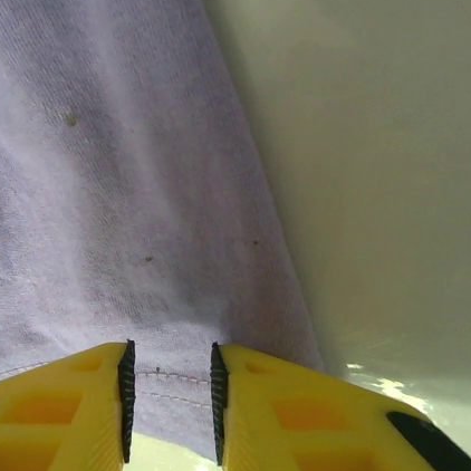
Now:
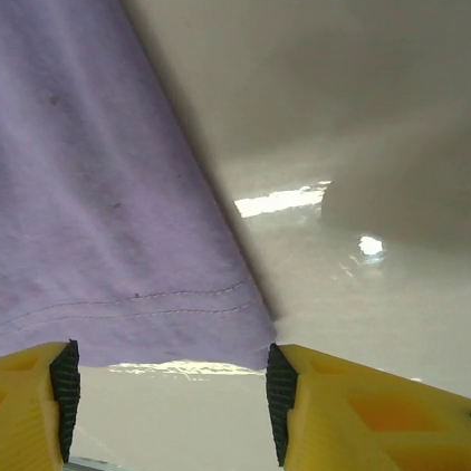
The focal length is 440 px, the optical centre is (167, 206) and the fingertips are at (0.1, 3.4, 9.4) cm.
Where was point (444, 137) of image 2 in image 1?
out of view
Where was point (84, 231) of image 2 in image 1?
[98, 282]
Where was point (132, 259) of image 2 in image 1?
[160, 325]
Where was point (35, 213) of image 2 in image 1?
[33, 252]
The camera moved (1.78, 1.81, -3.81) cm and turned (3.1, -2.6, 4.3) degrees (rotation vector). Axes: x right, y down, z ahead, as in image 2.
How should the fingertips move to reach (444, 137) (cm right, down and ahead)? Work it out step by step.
Same point in image 1: out of view, so can't triangulate
Estimated depth ≈ 9.0 cm
Right of the camera = (x - centre x) × depth / focal length = (444 - 167) × 9.0 / 440 = 5.7 cm
Down from the camera = (y - centre y) × depth / focal length = (137 - 206) × 9.0 / 440 = -1.4 cm
Offset = (right, down, depth) - fingertips = (5.7, -1.4, 9.0) - (0.1, 3.4, 9.4) = (5.6, -4.8, -0.4) cm
Between the fingers? no
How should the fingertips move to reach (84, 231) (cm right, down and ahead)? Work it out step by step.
Same point in image 1: (98, 282)
Lens distortion: small
With the camera's turn undone = (98, 282) rotated by (-3.1, 2.6, -4.3) degrees = (124, 311)
Shift in y = 311 - 231 = 80 px
Pixels from centre = 311 - 206 = 105 px
Depth = (focal length × move down - pixels from centre × move ahead) / shift = (440 × 1.81 - 105 × (-3.81)) / 80 = (796.4 - (-400.05)) / 80 = 1196.45 / 80 = 15.0 cm
Right of the camera = (x - centre x) × depth / focal length = (84 - 167) × 15.0 / 440 = -2.8 cm
Down from the camera = (y - centre y) × depth / focal length = (231 - 206) × 15.0 / 440 = 0.9 cm
Offset = (right, down, depth) - fingertips = (-2.8, 0.9, 15.0) - (0.1, 3.4, 9.4) = (-2.9, -2.5, 5.6) cm
Between the fingers? no
